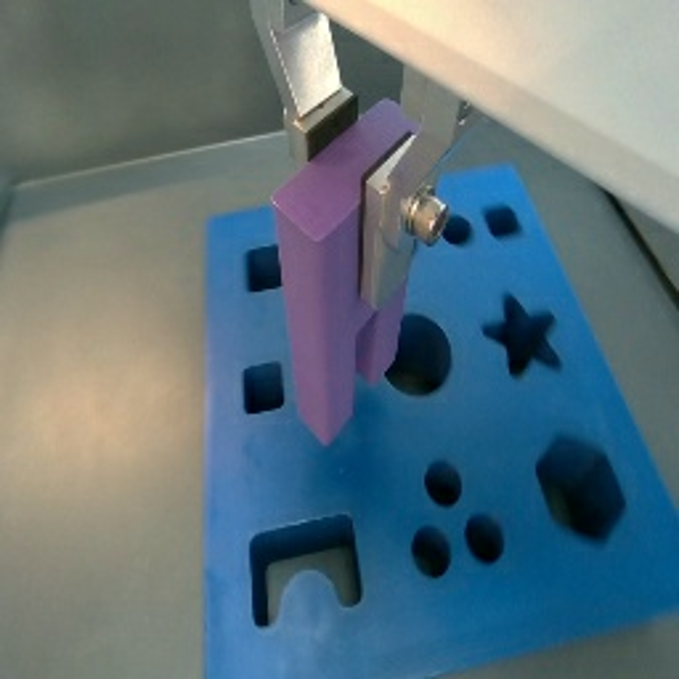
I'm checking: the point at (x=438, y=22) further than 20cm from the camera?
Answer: no
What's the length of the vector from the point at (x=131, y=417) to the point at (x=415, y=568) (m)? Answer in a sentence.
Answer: The estimated distance from the point at (x=415, y=568) to the point at (x=131, y=417) is 0.203m.
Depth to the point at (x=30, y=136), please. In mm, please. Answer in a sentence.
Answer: Seen from the camera, the point at (x=30, y=136) lies at a depth of 371mm.
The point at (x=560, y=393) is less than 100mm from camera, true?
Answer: no
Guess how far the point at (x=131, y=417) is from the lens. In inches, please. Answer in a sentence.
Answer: The z-distance from the camera to the point at (x=131, y=417) is 11.1in.
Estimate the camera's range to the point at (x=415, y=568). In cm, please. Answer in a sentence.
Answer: The point at (x=415, y=568) has a depth from the camera of 19.1cm.
